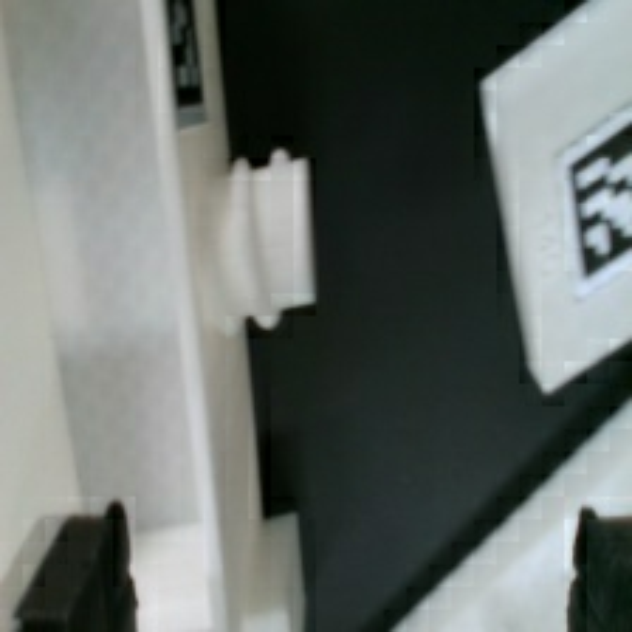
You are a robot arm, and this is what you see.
Input: What distance separates the white tagged panel located at <579, 184> from the camera?
1: 5.9 cm 2: 11.8 cm
Output: 2: 11.8 cm
Input: Distance from the spot at pixel <277, 69> to the white tagged panel located at <579, 184>?
1: 4.1 cm 2: 8.3 cm
Output: 2: 8.3 cm
Input: Determine whether the round peg located at <263, 241> is positioned at a distance of less than 20 cm from the camera.
1: No 2: Yes
Output: 2: Yes
Input: Need depth of the spot at pixel <74, 345> from the camera.
1: 27.2 cm 2: 14.1 cm
Output: 2: 14.1 cm
Input: How far off is the spot at pixel <520, 122> from whoever took this picture?
1: 5.6 cm 2: 11.8 cm 3: 8.1 cm
Output: 2: 11.8 cm
Input: Estimate the distance between the camera and the spot at pixel <167, 452>.
1: 9.0 cm 2: 14.6 cm
Output: 2: 14.6 cm
Input: What's the depth of the spot at pixel <252, 345> in this frame?
1: 14.0 cm 2: 6.8 cm 3: 9.8 cm 4: 20.1 cm
Output: 1: 14.0 cm
